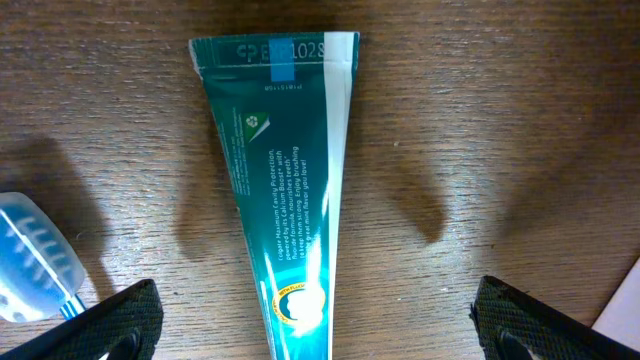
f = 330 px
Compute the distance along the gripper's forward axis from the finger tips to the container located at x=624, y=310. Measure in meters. about 0.014 meters
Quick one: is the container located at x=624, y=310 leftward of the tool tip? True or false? false
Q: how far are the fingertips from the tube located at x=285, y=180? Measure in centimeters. about 3.9 centimeters
